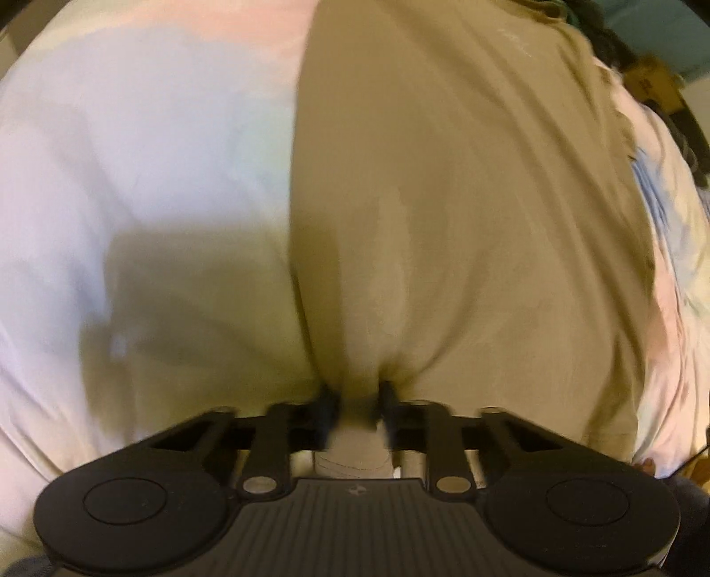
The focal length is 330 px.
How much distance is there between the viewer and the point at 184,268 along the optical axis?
4.85 inches

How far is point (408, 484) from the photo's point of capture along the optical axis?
6.0cm

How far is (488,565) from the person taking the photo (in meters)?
0.04

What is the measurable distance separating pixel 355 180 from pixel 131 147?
118 mm

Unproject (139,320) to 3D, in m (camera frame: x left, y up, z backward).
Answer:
(0.093, -0.004, -0.117)

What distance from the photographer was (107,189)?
0.385 feet

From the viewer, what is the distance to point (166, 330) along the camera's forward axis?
0.12 metres

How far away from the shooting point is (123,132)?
0.12m

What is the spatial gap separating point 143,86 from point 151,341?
144 millimetres

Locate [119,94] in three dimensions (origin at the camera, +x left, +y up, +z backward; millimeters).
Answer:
(137, 123, -117)

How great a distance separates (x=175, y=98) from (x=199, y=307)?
118 millimetres

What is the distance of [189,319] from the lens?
0.12 metres

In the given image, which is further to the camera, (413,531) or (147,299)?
(147,299)

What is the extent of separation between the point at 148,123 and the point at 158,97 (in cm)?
1.9

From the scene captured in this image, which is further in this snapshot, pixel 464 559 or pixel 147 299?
pixel 147 299

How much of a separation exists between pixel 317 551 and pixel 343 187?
138mm

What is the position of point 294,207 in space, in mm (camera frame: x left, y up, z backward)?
(29, 46, -140)

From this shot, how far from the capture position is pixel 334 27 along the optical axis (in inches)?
5.79

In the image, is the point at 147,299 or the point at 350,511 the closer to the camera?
the point at 350,511

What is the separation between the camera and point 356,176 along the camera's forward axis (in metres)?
0.14

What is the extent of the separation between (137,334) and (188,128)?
0.10 m
